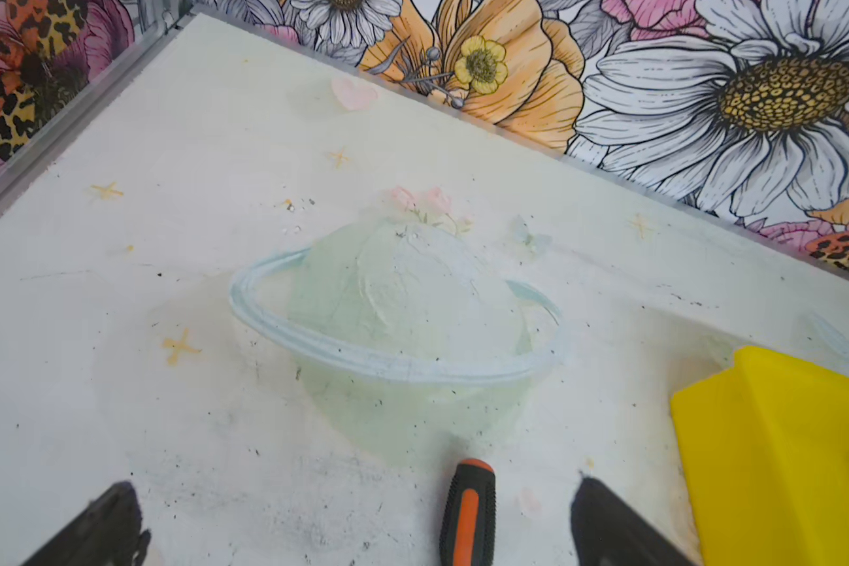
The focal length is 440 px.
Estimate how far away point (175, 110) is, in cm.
39.9
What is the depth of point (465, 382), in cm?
32.4
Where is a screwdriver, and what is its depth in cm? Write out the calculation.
Location: (468, 531)
Edge pixels: (441, 559), (491, 565)
Size in pixels = sqrt((491 - 441)^2 + (565 - 559)^2) = 50 px
True size ≈ 2.7 cm
Depth = focal length * true size / size in pixels = 440 * 2.7 / 50 = 23.8 cm
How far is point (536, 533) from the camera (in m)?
0.280
